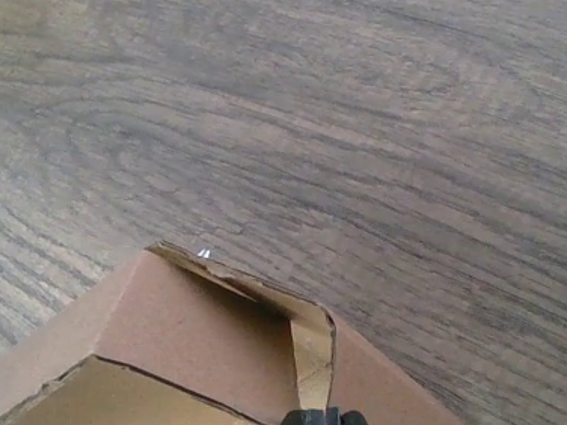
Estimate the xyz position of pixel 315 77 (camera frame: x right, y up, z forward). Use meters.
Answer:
(0.015, 0.063, 0.276)

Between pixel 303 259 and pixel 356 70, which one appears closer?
pixel 303 259

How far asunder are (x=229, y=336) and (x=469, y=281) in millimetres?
110

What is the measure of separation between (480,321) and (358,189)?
0.074m

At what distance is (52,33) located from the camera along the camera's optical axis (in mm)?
377

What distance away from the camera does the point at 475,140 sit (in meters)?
0.230

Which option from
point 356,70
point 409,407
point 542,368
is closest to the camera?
point 409,407

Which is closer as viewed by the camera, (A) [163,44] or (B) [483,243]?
(B) [483,243]

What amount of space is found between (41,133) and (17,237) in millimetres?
64

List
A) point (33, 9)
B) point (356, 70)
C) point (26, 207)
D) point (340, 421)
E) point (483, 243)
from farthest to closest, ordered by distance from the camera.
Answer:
point (33, 9) → point (26, 207) → point (356, 70) → point (483, 243) → point (340, 421)

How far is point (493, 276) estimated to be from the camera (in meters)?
0.207

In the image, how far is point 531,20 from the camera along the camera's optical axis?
240mm

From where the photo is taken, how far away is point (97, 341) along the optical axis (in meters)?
0.111

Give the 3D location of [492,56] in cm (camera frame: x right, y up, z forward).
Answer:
(8.7, 6.5, 24.1)

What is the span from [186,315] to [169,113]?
196 mm

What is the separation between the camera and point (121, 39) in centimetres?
34.7

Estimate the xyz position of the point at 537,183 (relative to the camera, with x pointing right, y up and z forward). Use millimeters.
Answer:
(94, 11, 213)

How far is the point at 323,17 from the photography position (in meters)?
0.289

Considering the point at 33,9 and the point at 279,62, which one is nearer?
the point at 279,62

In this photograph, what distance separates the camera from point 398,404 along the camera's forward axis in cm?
13.0

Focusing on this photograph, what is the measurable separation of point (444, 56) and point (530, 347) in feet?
0.419

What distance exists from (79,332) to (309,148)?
0.526 ft

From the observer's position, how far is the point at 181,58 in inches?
12.58
